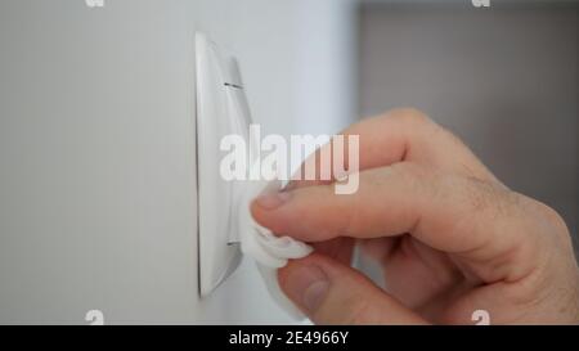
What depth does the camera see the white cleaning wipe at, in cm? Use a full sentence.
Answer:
The white cleaning wipe has a depth from the camera of 19.0 centimeters.
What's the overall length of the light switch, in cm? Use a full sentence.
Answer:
The maximum extent of the light switch is roughly 7.8 centimeters.
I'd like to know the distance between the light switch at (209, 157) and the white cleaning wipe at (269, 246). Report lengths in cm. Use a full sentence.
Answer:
The distance separating the light switch at (209, 157) and the white cleaning wipe at (269, 246) is roughly 3.3 centimeters.
